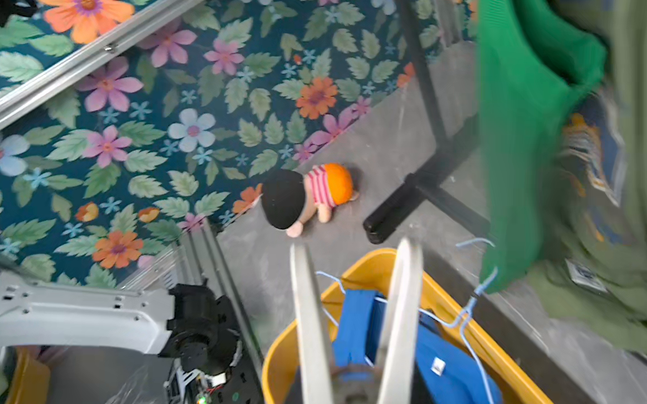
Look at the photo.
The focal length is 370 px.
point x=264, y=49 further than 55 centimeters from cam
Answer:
Yep
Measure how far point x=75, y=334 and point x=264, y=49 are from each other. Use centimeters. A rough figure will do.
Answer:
Approximately 54 centimeters.
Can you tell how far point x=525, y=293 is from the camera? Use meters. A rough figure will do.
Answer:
0.50 meters or so.
